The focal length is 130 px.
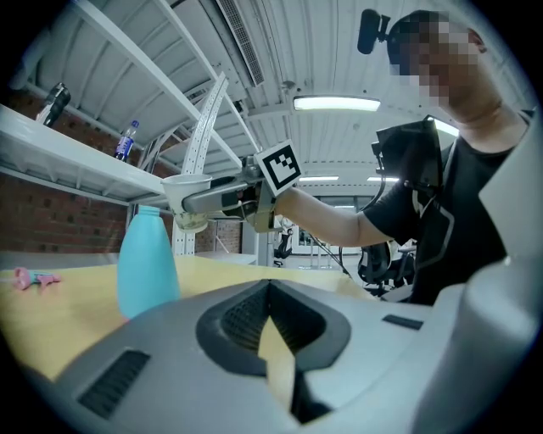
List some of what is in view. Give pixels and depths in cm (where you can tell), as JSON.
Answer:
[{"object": "container", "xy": [147, 263]}, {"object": "cup", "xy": [187, 186], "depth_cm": 15.7}]

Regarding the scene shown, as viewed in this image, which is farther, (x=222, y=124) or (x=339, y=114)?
(x=339, y=114)

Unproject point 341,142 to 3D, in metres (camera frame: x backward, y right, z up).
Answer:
(-2.466, 1.595, 1.690)

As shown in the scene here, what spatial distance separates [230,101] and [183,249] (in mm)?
1086

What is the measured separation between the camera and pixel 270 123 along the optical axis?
2.110 metres

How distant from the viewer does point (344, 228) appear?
0.272 metres

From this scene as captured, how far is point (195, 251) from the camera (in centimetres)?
130.7

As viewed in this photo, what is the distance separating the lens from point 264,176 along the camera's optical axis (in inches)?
7.42

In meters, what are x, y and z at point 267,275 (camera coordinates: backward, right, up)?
(-0.344, -0.010, -0.165)

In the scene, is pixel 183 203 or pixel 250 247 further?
pixel 250 247

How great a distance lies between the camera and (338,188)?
4.375 metres

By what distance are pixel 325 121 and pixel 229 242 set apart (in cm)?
278.0

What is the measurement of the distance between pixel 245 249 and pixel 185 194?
2.268m

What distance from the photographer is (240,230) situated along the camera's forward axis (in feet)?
7.954

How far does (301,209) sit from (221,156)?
0.898 m

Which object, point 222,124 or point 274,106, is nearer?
point 222,124

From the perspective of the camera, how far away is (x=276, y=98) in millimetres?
1586

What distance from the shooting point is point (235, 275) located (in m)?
0.320
